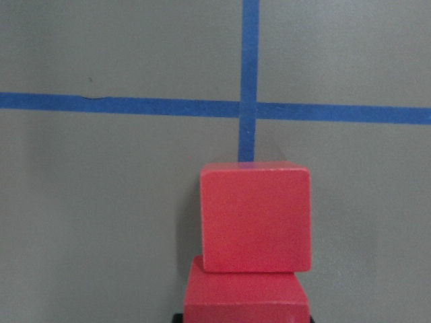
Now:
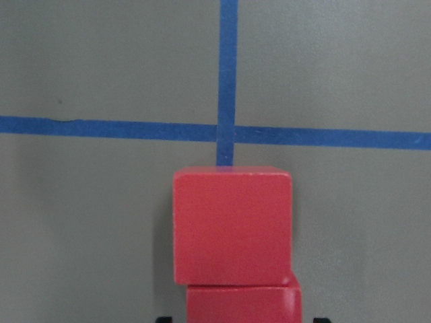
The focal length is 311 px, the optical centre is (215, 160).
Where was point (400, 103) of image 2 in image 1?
[415, 79]
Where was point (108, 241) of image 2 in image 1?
[136, 212]
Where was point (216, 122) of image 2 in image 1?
[239, 99]
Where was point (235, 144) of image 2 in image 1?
[257, 120]
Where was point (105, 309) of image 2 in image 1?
[133, 277]
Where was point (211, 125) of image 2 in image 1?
[233, 101]
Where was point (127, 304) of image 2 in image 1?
[154, 272]
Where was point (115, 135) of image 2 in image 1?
[143, 112]
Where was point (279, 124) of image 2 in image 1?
[299, 100]
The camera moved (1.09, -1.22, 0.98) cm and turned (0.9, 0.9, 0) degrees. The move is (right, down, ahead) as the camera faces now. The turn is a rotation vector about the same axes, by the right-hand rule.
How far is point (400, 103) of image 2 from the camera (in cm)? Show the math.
In image 1: (415, 79)
Lens distortion: small
Without the rotation = (415, 79) rotated by (-0.9, -0.9, 0) degrees = (407, 85)
Shift in y = 85 - 103 = -18 px
Pixels from centre = 85 - 160 = -75 px
Depth = (focal length * move down - pixels from centre * move ahead) / shift = (311 * (-1.22) - (-75) * 0.98) / (-18) = (-379.42 - (-73.5)) / (-18) = -305.92 / (-18) = 17.0 cm
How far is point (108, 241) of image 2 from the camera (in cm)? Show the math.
In image 1: (136, 212)
Lens distortion: small
Without the rotation = (136, 212) rotated by (-0.9, -0.9, 0) degrees = (131, 217)
Shift in y = 217 - 241 = -24 px
Pixels from centre = 217 - 160 = 57 px
Depth = (focal length * move down - pixels from centre * move ahead) / shift = (311 * (-1.22) - 57 * 0.98) / (-24) = (-379.42 - 55.86) / (-24) = -435.28 / (-24) = 18.1 cm
